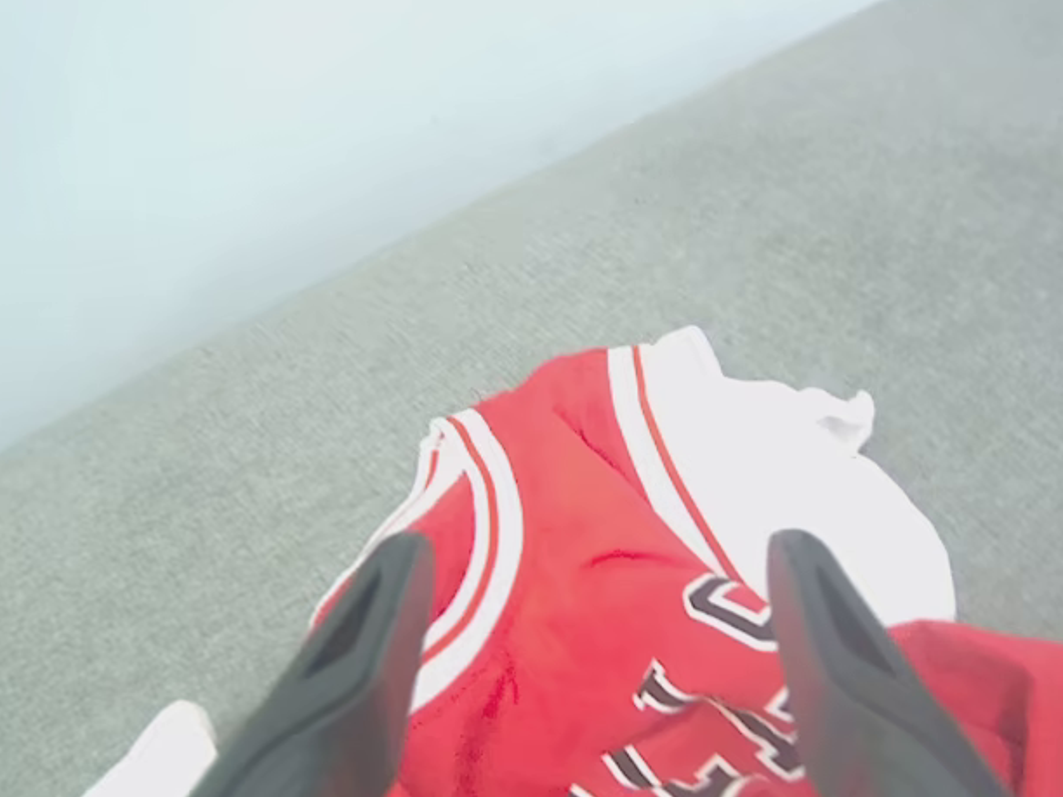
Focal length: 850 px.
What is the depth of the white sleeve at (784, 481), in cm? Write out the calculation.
Physical span ≈ 11.9 cm
Endpoints: (617, 418), (940, 541)
Apparent span = √((940 - 617)² + (541 - 418)²) = 346 px
Distance = focal length × physical span / apparent span = 850 × 11.9 / 346 = 29.2 cm
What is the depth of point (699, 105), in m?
0.506
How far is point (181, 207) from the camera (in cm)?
53.8
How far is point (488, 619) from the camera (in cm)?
27.5
